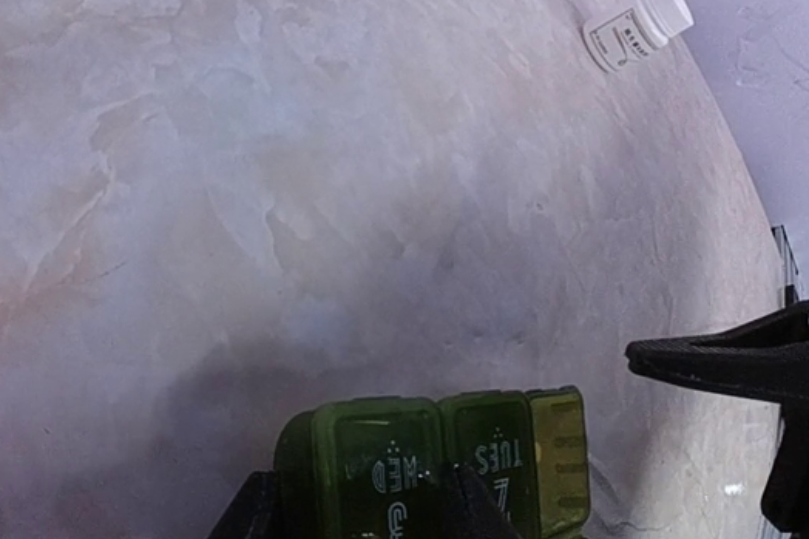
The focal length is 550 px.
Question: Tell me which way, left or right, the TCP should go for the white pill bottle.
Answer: Right

